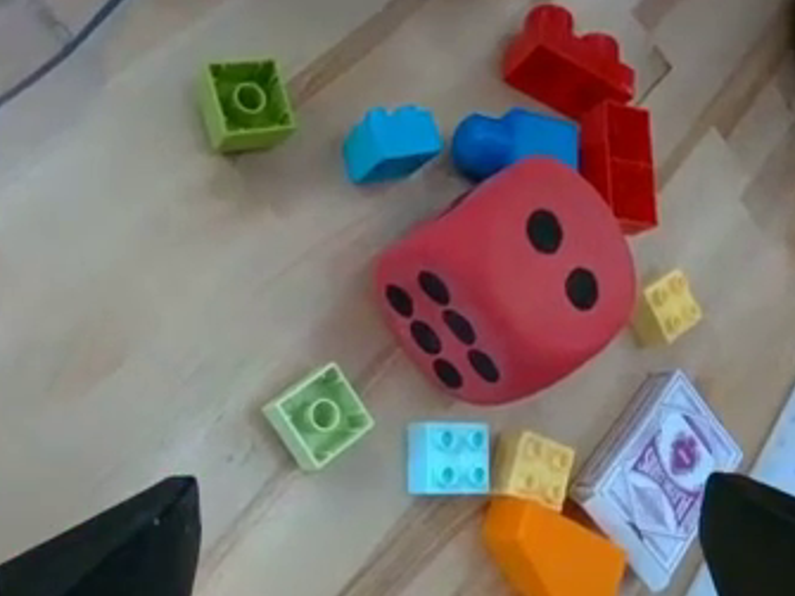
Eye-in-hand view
Is the scattered small plastic blocks seen at (316,411) the wrong answer to 'which is more to the right in this image, the scattered small plastic blocks seen at (316,411) or the red soft die seen at (506,276)?'
yes

Looking from the camera, where would a wedge on the scattered small plastic blocks seen at (316,411) stop it from drifting sideways into the red soft die seen at (506,276), left or right?
right

